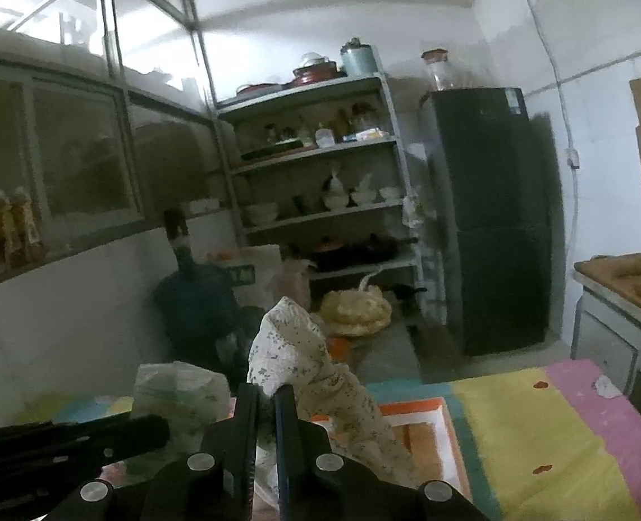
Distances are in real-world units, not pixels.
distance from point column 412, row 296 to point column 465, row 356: 0.5 meters.
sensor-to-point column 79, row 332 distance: 0.7 meters.
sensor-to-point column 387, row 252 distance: 2.0 meters.
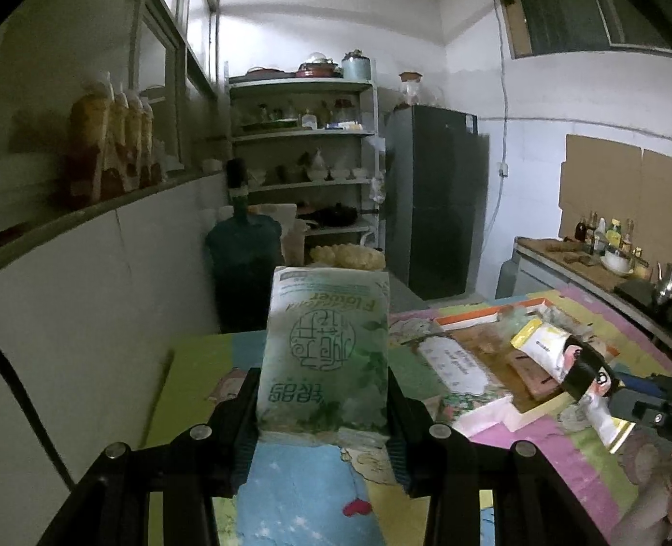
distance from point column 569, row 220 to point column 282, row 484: 1.9 meters.
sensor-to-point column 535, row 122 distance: 1.5 meters.
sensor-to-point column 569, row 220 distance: 1.4 meters.
